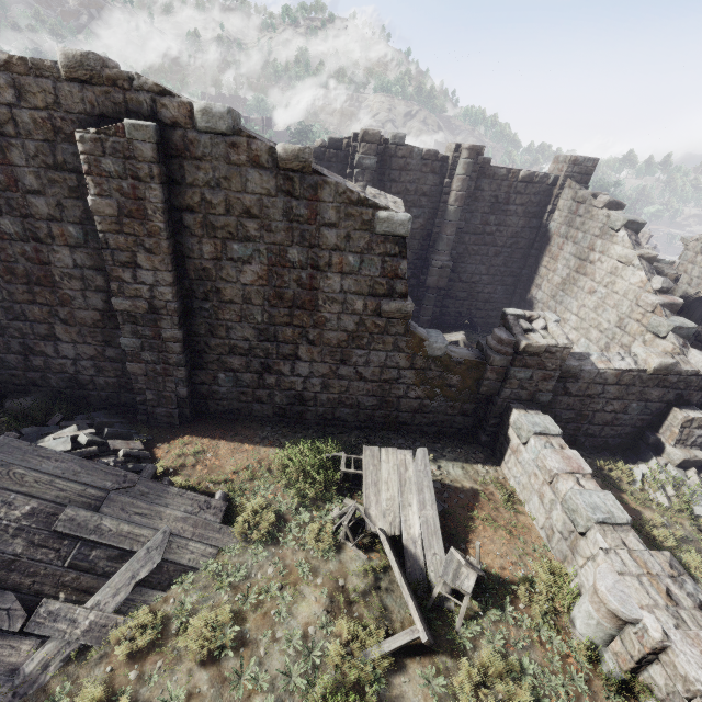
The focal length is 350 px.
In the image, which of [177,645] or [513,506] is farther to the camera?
[513,506]

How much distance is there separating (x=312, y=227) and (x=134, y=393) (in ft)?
20.0

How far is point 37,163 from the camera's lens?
21.5 feet

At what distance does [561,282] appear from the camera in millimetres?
14961

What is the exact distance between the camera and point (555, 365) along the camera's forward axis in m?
8.83

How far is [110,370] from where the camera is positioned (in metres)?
8.86

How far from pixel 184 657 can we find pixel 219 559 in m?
1.43

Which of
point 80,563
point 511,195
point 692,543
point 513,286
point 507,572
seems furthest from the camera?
point 513,286

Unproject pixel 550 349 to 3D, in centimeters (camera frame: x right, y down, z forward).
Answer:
(487, -4, 858)

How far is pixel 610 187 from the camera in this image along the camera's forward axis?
63.7 m

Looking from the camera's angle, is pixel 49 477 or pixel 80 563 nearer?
pixel 80 563

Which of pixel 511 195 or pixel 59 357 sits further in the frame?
pixel 511 195

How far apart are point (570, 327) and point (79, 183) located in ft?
52.5

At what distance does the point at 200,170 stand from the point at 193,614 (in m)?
7.66

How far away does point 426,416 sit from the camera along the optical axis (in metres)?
9.97

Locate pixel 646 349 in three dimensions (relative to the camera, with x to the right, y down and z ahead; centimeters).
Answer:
(813, -5, 965)

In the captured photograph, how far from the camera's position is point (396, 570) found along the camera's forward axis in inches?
231

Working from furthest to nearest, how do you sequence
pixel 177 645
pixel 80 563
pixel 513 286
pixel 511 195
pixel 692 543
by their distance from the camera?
pixel 513 286
pixel 511 195
pixel 692 543
pixel 80 563
pixel 177 645

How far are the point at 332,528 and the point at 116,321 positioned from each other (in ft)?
22.1

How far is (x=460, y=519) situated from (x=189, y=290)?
25.8ft

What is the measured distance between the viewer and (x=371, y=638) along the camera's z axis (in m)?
5.25

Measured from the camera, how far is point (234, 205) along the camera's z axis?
23.1ft

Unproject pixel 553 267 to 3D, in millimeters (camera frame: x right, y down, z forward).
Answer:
(8977, -3722, 15570)
